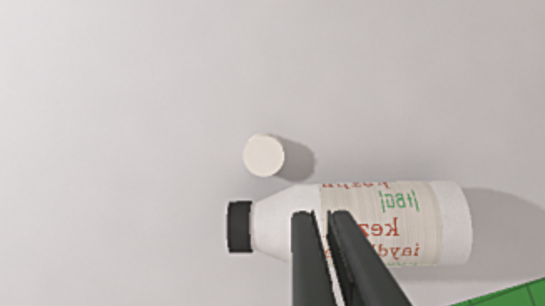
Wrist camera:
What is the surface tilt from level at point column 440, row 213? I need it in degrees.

32

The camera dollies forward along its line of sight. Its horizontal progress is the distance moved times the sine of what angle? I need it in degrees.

11

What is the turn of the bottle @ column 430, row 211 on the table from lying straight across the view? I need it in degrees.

2

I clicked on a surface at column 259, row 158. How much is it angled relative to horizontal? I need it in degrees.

0

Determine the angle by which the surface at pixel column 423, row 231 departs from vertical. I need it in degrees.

81

